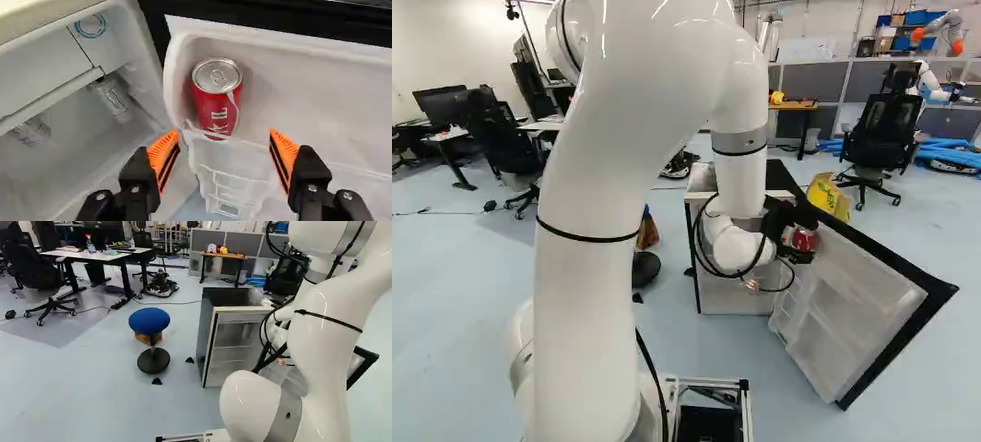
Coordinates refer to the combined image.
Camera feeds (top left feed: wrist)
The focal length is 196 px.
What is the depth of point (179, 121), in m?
0.236
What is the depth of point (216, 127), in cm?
23.9
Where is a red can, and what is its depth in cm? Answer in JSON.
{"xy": [217, 100], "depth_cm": 20.1}
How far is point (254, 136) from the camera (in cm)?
26.5
